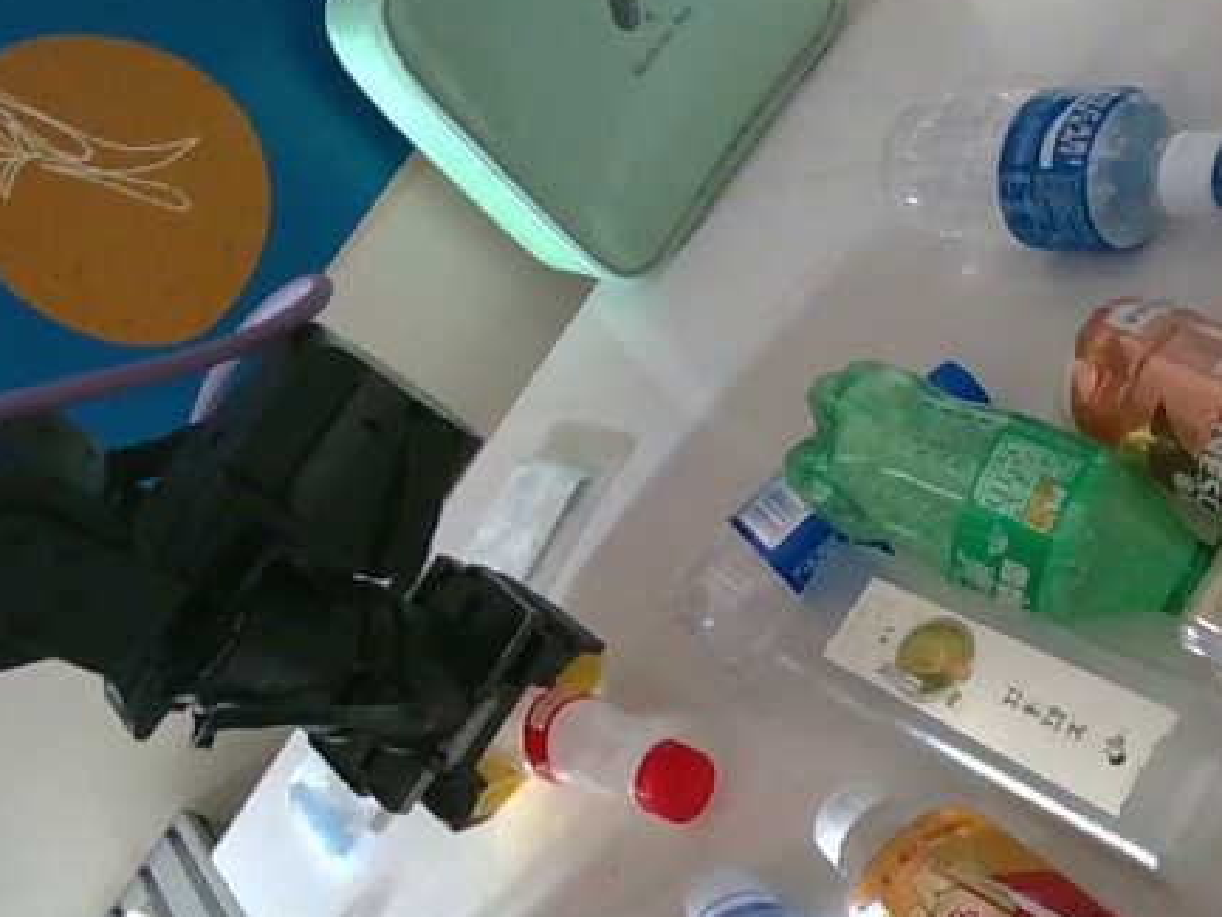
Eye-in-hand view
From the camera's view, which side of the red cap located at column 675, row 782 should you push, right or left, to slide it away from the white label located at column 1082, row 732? right
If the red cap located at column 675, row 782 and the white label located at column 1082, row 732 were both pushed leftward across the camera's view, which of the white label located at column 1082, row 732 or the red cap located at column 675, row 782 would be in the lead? the red cap
